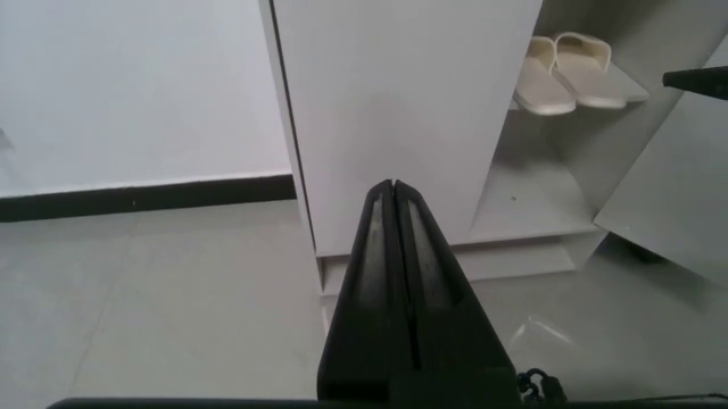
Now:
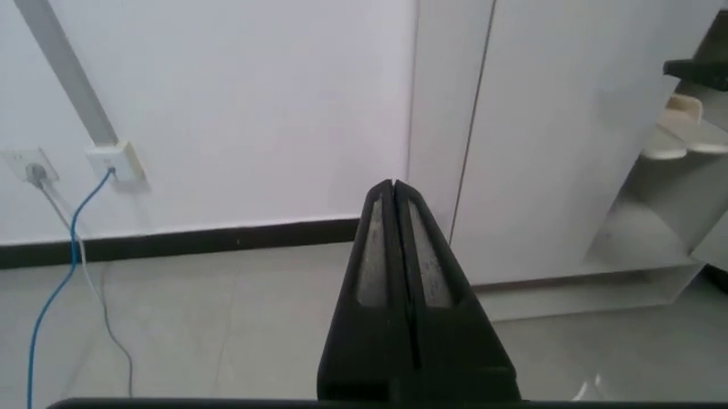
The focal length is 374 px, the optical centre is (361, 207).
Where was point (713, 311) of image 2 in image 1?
[627, 278]
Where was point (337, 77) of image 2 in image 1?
[194, 16]
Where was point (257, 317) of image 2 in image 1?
[142, 283]
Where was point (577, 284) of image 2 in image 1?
[487, 250]
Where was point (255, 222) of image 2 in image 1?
[142, 182]
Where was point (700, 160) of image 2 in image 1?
[609, 115]
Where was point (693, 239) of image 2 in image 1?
[599, 203]
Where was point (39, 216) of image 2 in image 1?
out of view
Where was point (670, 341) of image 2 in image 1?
[575, 310]
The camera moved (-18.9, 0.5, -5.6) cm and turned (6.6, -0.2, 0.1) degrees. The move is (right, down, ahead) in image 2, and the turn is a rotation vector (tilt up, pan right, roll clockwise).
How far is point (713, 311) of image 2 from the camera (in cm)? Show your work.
Same point in image 1: (627, 278)
Lens distortion: too large to triangulate
Depth by eye ≈ 69.9 cm
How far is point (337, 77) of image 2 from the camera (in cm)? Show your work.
Same point in image 1: (194, 16)
Lens distortion: small
With the camera's turn undone = (194, 16) rotated by (-6.6, 0.2, -0.1) degrees = (203, 68)
Parallax in x = 203 − 337 = -134 px
Pixels from centre = 203 − 361 = -158 px
Depth = (focal length × move right − pixels from centre × move ahead) ÷ parallax = (374 × (-18.9) − (-158) × (-5.6)) ÷ (-134) = (-7068.6 − 884.8) ÷ (-134) = -7953.4 ÷ (-134) = 59.4 cm
